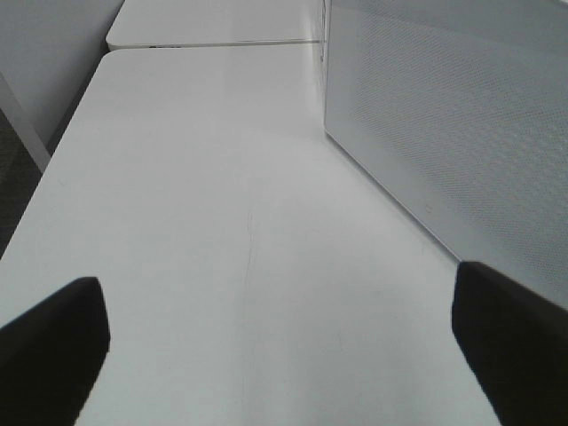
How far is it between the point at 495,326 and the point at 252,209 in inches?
14.97

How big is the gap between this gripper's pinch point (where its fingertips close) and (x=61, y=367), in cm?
5.4

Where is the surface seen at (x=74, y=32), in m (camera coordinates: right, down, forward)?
(-0.315, -0.244, 0.669)

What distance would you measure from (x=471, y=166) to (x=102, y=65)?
0.57m

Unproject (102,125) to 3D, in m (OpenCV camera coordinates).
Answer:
(-0.238, -0.090, 0.585)

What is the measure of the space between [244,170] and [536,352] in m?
0.44

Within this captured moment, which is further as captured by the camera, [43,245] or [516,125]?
[43,245]

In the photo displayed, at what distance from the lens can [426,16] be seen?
1.092 feet

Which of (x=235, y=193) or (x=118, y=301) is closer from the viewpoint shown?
(x=118, y=301)

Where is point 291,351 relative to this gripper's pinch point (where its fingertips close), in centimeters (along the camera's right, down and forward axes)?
(0.8, 10.0, 24.7)

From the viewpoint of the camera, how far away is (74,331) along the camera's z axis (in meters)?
0.10

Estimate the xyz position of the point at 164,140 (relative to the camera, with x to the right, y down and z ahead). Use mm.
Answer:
(-149, -67, 557)

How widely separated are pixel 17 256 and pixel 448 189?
424mm

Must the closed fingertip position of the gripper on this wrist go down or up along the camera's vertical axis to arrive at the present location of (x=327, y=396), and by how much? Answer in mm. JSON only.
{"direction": "down", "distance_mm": 126}

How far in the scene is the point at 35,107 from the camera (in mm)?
591

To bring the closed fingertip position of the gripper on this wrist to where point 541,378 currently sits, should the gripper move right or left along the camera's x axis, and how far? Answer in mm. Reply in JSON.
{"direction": "right", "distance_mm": 50}

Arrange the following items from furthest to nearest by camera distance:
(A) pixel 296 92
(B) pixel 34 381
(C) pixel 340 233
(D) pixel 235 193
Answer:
(A) pixel 296 92, (D) pixel 235 193, (C) pixel 340 233, (B) pixel 34 381

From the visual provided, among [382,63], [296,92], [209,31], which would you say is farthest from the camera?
[209,31]

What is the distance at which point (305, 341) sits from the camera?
373 mm

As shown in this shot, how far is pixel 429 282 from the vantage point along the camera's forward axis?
40.4 cm

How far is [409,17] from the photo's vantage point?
1.141 ft

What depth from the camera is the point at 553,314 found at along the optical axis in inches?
3.52

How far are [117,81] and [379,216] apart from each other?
1.442 ft

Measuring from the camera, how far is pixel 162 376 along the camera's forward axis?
1.178ft

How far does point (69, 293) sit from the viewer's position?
0.10 meters

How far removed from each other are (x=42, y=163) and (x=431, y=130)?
53.8 centimetres

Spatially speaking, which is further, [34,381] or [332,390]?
[332,390]
